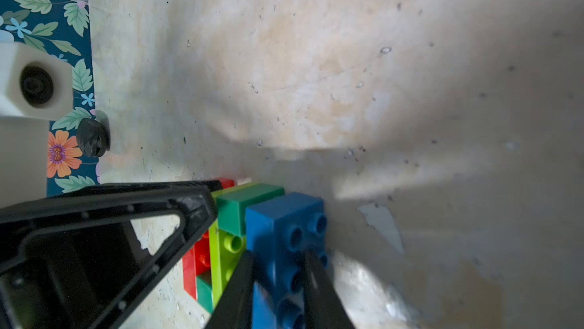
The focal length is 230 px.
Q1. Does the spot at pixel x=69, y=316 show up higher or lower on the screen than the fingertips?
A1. lower

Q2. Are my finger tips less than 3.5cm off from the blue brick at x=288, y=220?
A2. yes

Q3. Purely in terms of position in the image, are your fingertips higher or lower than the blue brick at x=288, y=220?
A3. lower

